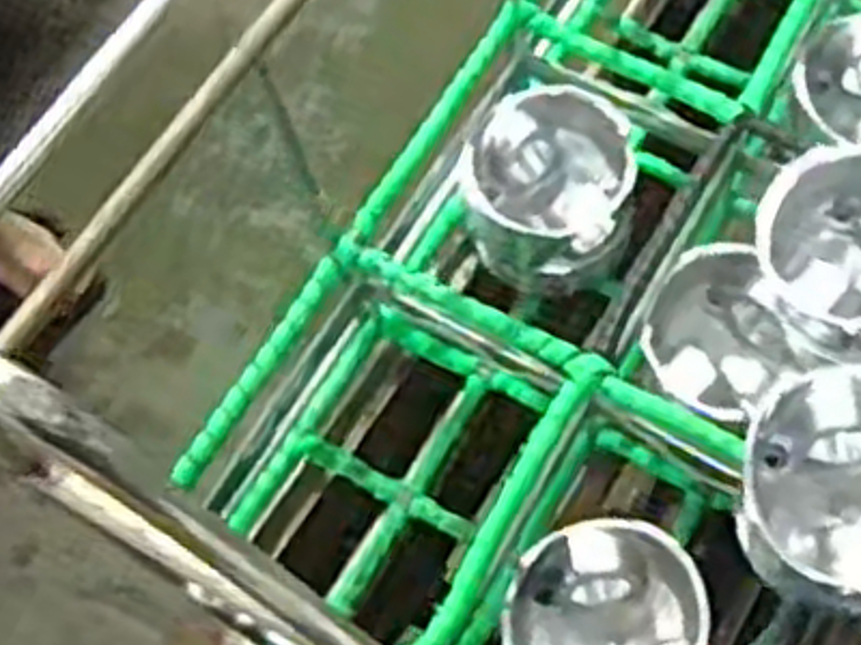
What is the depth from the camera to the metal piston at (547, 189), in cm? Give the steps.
Edges: (549, 83), (549, 296)
True size across the view ≈ 11.4 cm
Size in the image = 296 − 83 = 213 px
Focal length ≈ 1340 px
Distance = focal length × true size ÷ size in the image = 1340 × 11.4 ÷ 213 = 71.7 cm
